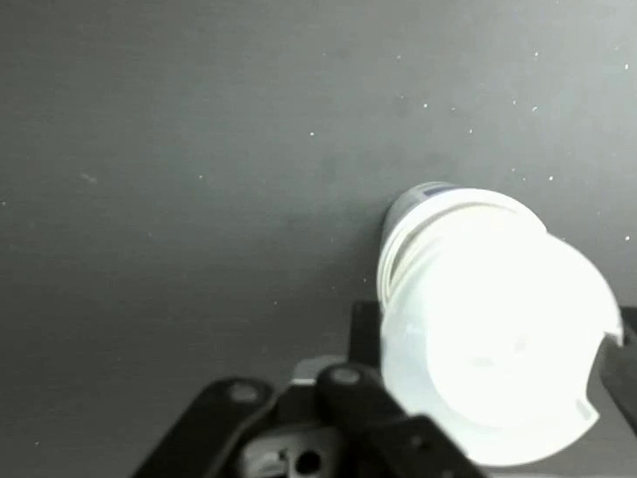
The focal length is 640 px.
As far as I can tell, point column 305, row 217 is 37 centimetres from the camera.
The straight-line distance between point column 305, row 217 and point column 143, row 170 is 10 centimetres.
Of point column 510, row 442 and point column 246, row 31, the camera is closer to point column 510, row 442.
Of point column 270, row 101 and point column 464, row 260, the one farther from the camera is point column 270, row 101.
Point column 143, row 170 is at a depth of 38 centimetres.
Taking depth into account, point column 270, row 101 and point column 246, row 31 are 4 centimetres apart.
In the real scene, point column 64, row 311 and point column 464, row 260 are separated by 30 centimetres, point to point.
Looking through the camera, point column 64, row 311 is about 40 centimetres away.
